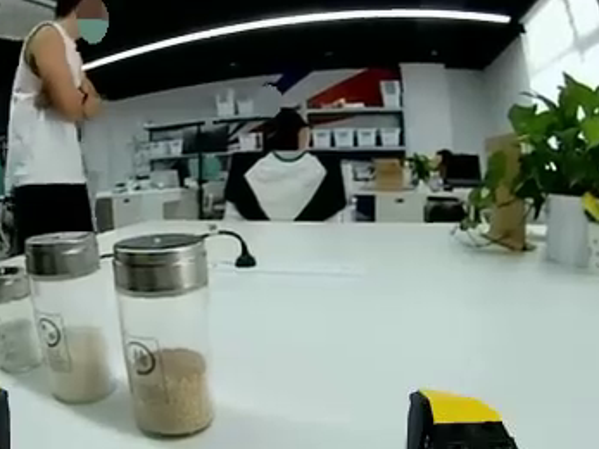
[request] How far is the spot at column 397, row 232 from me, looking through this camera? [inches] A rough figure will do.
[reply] 38 inches.
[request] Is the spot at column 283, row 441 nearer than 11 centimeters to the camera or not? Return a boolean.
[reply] False
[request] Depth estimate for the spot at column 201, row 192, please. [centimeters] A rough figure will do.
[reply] 413 centimeters.
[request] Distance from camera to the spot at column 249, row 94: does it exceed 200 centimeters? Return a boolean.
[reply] True
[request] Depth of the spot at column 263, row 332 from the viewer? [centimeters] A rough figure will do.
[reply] 36 centimeters.
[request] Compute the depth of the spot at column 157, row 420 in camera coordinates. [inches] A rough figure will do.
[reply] 7 inches.
